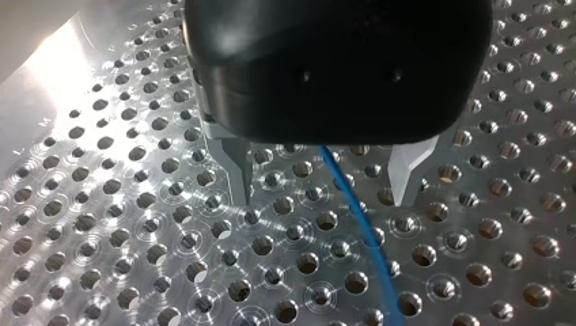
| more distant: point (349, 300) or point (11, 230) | Point (11, 230) |
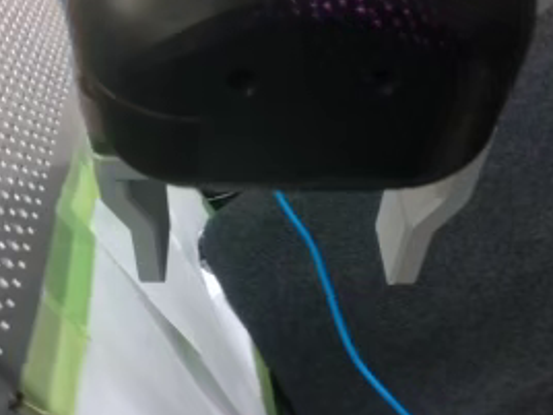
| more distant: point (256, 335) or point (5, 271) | Point (256, 335) |
